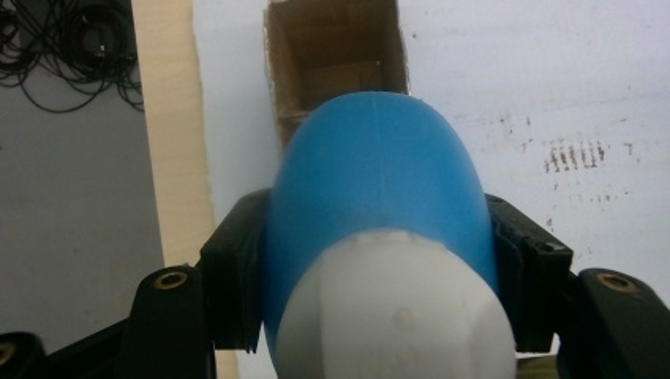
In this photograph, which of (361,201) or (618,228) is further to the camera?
(618,228)

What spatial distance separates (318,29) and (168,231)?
33.1cm

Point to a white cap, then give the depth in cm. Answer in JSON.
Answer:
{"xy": [395, 315], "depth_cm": 5.3}

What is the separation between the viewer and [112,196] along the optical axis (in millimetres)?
1146

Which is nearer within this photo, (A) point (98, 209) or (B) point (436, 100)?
(B) point (436, 100)

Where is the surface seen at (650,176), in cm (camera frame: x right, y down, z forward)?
(37.9, -1.7, 41.0)

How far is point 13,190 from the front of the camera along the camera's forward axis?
1179 mm

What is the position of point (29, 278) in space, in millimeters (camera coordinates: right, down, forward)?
(-1062, 307, 1180)

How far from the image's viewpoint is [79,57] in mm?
1123

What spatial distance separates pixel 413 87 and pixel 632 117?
265 millimetres

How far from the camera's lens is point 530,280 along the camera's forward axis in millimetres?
74

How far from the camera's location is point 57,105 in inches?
45.79

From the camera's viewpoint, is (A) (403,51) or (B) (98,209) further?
(B) (98,209)

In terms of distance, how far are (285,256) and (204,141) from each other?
1.374ft

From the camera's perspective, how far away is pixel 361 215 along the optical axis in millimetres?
73

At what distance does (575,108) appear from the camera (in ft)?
1.357

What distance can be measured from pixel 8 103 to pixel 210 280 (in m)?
1.596

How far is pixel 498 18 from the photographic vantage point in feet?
1.370
